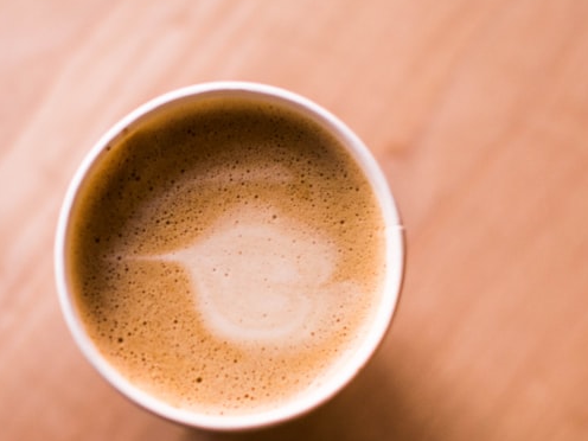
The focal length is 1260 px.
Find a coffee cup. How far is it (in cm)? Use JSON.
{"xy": [229, 256], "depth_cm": 30.9}
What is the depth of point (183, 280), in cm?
30.9
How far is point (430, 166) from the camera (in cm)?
32.8
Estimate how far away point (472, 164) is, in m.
0.328
